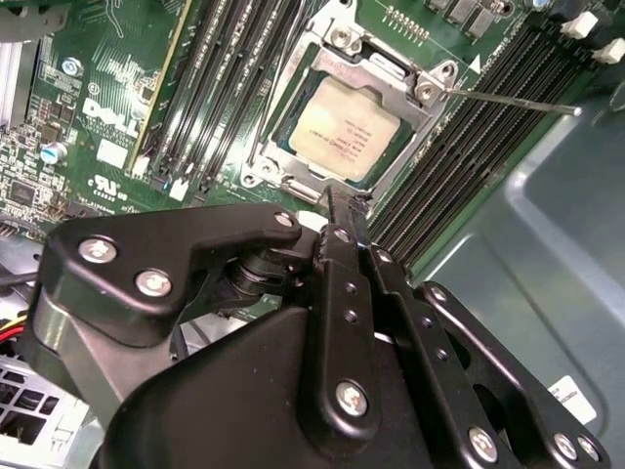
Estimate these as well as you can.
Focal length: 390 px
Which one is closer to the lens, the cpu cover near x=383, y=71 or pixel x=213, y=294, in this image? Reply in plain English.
Pixel x=213, y=294 sits closer.
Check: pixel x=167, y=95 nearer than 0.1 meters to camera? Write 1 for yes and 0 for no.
0
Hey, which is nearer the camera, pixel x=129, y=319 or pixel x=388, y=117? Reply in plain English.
The closer one is pixel x=129, y=319.
